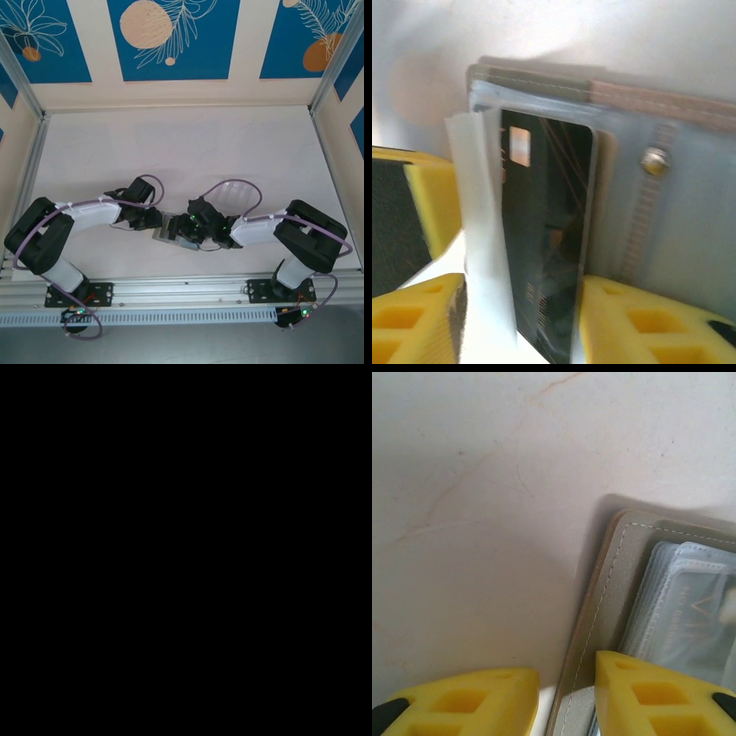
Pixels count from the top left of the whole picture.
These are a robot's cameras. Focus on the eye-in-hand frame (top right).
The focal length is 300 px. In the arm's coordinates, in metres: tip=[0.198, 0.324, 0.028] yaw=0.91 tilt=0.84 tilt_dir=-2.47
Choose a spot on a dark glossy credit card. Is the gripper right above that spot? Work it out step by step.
Dark glossy credit card: pixel (548, 228)
Going straight down, the gripper lands at: (545, 276)
Gap right in the image ≈ 0.001 m
Gap up in the image ≈ 0.018 m
Image right, in the arm's axes = (cos(yaw), sin(yaw)) = (cos(0.91), sin(0.91)) = (0.614, 0.790)
Image up, in the arm's axes = (-sin(yaw), cos(yaw)) = (-0.790, 0.614)
Move = gap right * image right + gap up * image up = 0.001 * (0.614, 0.790) + 0.018 * (-0.790, 0.614) = (-0.014, 0.012) m
New position = tip + move = (0.198, 0.324) + (-0.014, 0.012) = (0.184, 0.336) m
Distance to move = sqrt((-0.014)^2 + 0.012^2) = 0.018 m
Lined up (within 0.02 m)? 0.018 < 0.02, so yes
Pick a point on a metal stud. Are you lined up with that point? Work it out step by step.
Metal stud: pixel (652, 159)
Going straight down, the gripper lands at: (545, 276)
Gap right in the image ≈ 0.027 m
Gap up in the image ≈ 0.044 m
Image right, in the arm's axes = (cos(yaw), sin(yaw)) = (cos(0.91), sin(0.91)) = (0.614, 0.790)
Image up, in the arm's axes = (-sin(yaw), cos(yaw)) = (-0.790, 0.614)
Move = gap right * image right + gap up * image up = 0.027 * (0.614, 0.790) + 0.044 * (-0.790, 0.614) = (-0.018, 0.048) m
New position = tip + move = (0.198, 0.324) + (-0.018, 0.048) = (0.180, 0.372) m
Distance to move = sqrt((-0.018)^2 + 0.048^2) = 0.051 m
Lined up (within 0.02 m)? 0.051 >= 0.02, so no
